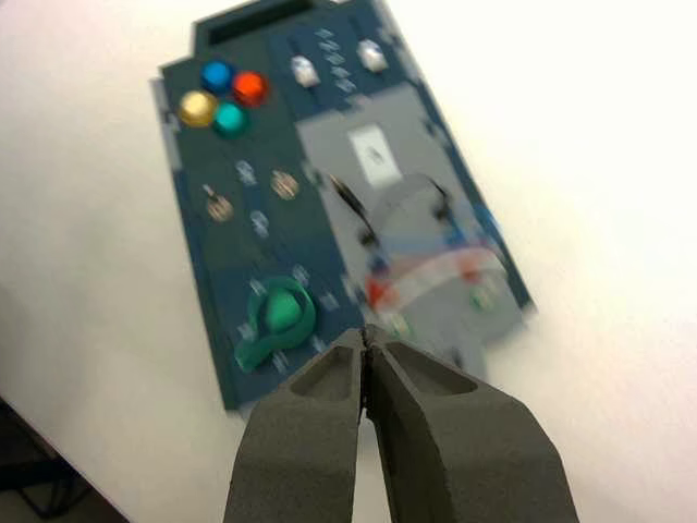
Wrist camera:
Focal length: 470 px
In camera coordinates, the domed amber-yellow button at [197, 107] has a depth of 38.3 centimeters.
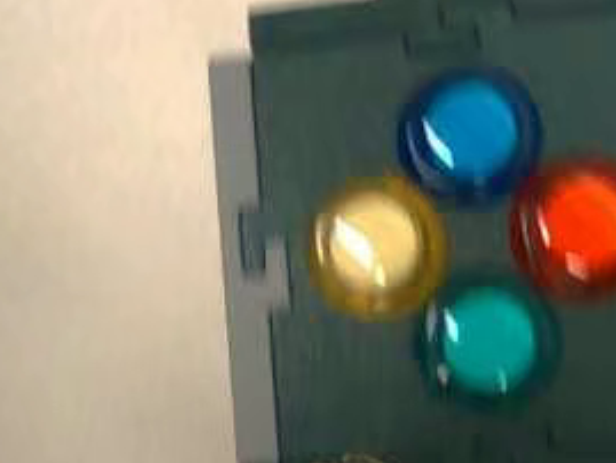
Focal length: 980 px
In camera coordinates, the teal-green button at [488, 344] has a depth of 21.8 centimeters.
